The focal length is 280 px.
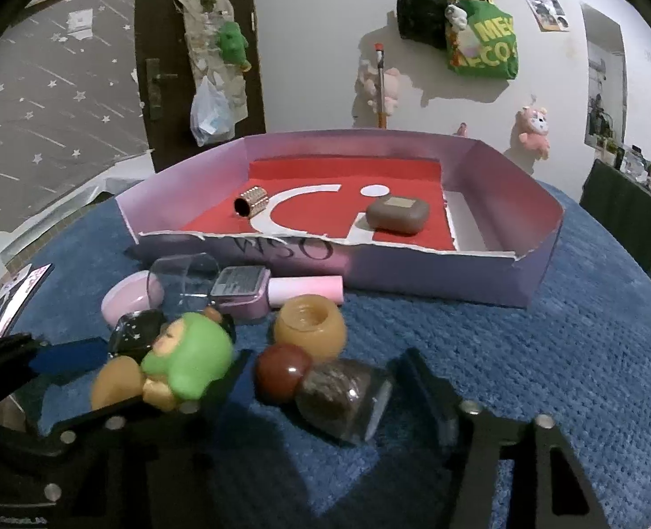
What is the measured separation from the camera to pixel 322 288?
14.6cm

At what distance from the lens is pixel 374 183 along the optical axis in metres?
0.317

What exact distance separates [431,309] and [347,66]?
4.596 ft

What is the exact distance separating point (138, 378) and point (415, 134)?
346 mm

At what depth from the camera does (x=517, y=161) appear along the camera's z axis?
1.048m

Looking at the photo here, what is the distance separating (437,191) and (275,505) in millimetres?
309

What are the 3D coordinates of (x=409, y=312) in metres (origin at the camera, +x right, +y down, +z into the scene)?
(0.047, 0.027, 0.146)

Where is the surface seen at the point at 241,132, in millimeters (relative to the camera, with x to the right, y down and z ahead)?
(-432, -684, 1247)

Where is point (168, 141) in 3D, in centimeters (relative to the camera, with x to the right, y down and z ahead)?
(-59.1, -47.9, 83.9)

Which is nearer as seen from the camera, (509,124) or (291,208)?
(291,208)

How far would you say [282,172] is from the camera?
355 millimetres

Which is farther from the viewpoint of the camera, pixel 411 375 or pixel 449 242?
pixel 449 242

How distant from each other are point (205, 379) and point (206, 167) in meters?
0.271

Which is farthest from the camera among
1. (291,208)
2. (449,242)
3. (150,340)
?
(291,208)

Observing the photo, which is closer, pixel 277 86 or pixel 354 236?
pixel 354 236

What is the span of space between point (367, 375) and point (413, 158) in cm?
29.0

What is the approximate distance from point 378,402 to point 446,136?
12.16 inches

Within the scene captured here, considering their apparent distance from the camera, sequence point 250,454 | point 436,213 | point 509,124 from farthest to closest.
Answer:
point 509,124, point 436,213, point 250,454

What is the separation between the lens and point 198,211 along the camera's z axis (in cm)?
28.3

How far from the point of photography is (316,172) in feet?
1.124

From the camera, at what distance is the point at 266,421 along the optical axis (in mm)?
100

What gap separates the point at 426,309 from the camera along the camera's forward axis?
14.7cm

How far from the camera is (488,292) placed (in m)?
0.137
